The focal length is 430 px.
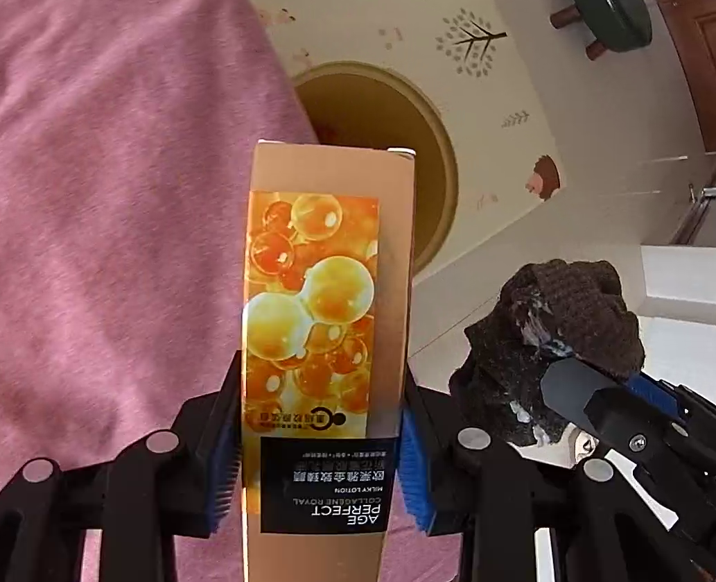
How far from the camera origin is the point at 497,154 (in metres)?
0.927

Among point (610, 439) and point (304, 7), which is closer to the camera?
point (610, 439)

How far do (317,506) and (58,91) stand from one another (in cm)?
19.2

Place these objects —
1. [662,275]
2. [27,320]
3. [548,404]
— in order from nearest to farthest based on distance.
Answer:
[548,404], [27,320], [662,275]

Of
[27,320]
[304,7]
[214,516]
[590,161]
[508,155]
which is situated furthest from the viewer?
[590,161]

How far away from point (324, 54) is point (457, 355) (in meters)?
0.700

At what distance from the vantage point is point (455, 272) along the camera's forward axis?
0.921 meters

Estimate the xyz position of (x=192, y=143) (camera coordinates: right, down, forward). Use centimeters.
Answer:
(-7.4, -6.6, 17.3)

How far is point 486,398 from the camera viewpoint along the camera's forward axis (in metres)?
0.137

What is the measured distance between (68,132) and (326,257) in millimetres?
146

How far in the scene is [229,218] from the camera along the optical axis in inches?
7.32

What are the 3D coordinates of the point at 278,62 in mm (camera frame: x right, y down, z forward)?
(-40, -119, 197)

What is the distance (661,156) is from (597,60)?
22.26 inches

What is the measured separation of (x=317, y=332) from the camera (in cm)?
8.7

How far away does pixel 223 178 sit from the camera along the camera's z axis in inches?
7.23

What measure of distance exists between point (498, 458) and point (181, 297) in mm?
148

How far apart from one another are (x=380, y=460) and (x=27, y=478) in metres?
0.076

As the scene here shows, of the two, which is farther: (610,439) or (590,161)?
(590,161)

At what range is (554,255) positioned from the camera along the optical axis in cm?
107.9

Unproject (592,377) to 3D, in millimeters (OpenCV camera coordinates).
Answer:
(73, 27, 116)

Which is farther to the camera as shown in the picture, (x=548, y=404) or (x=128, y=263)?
(x=128, y=263)

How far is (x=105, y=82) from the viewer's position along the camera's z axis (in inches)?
5.91

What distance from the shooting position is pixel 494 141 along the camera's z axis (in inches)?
36.26
